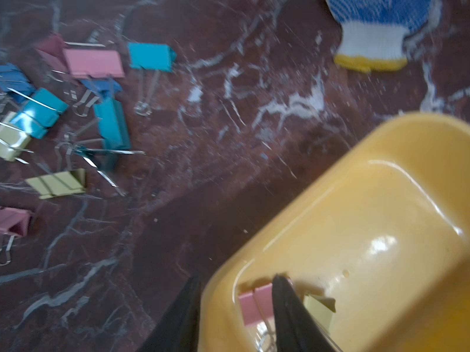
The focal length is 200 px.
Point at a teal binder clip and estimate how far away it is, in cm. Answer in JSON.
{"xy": [41, 110], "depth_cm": 23.1}
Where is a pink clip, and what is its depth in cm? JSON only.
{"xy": [98, 64], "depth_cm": 22.4}
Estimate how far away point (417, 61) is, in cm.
21.9
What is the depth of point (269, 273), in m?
0.19
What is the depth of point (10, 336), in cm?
20.9
